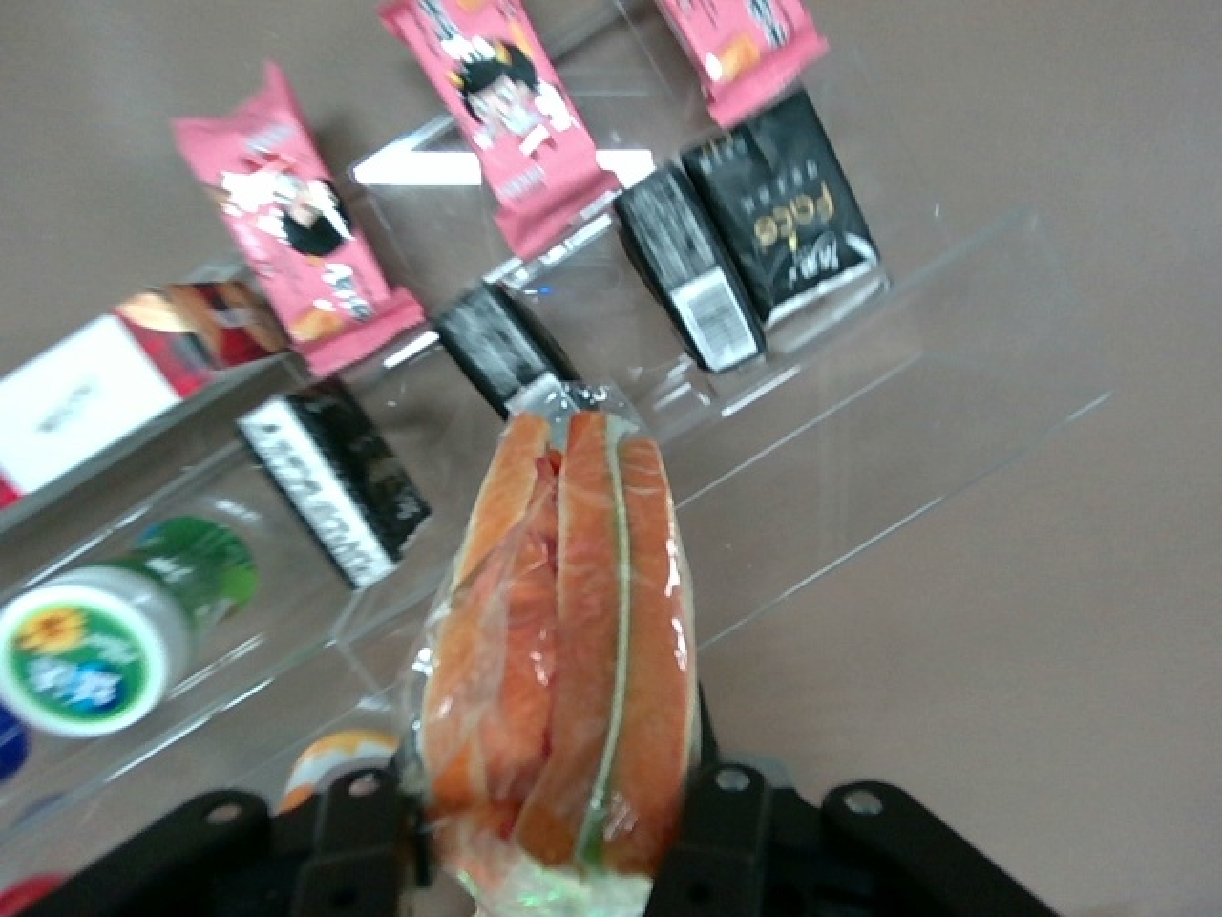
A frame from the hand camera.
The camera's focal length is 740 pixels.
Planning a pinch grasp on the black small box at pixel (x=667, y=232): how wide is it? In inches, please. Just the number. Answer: 1.1
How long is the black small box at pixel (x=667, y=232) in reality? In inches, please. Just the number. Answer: 2.7
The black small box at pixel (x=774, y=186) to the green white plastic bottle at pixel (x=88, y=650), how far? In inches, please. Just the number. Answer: 11.2
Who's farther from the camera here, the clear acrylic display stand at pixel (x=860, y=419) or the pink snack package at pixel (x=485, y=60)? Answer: clear acrylic display stand
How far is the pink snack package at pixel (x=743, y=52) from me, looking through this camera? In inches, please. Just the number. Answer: 12.2
